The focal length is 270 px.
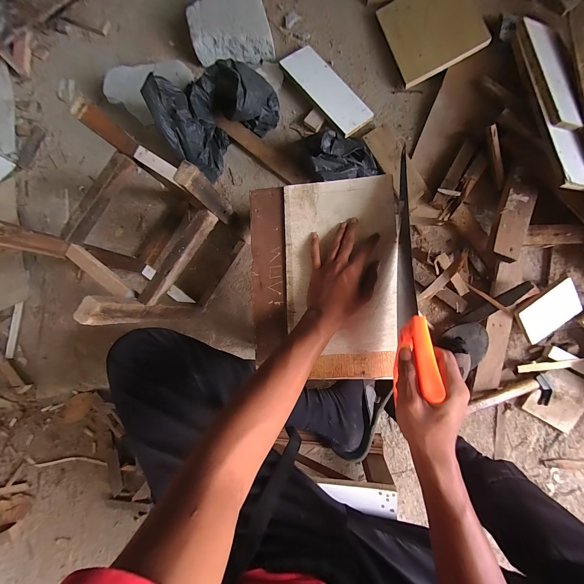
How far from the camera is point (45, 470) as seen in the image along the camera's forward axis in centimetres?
71.6

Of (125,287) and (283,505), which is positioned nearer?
(283,505)

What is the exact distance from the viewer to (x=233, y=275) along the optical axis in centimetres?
68.7

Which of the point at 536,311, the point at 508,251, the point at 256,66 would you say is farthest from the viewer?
the point at 256,66

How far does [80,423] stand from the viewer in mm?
717

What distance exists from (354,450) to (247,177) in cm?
68.9

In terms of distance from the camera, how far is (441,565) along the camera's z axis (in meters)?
0.29

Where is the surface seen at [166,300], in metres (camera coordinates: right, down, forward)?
(-0.316, 0.022, 0.670)

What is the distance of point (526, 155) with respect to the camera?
23.94 inches

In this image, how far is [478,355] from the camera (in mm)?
613

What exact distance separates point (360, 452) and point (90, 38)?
4.276 ft

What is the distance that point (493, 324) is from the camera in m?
0.62

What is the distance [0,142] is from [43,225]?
0.28 metres

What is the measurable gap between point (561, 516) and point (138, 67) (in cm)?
130.0

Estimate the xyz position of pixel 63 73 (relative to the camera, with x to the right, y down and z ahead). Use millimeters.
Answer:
(-662, -633, 772)

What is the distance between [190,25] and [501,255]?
95.0cm

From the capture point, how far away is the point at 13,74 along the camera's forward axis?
0.77m

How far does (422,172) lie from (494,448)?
700mm

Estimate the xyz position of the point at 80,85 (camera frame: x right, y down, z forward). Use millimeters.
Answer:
(-610, -595, 767)

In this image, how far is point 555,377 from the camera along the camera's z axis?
0.64 meters

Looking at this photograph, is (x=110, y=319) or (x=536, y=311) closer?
(x=110, y=319)

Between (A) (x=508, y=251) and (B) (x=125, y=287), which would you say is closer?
(B) (x=125, y=287)

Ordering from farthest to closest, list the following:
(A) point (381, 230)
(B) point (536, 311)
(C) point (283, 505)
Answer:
(B) point (536, 311)
(A) point (381, 230)
(C) point (283, 505)
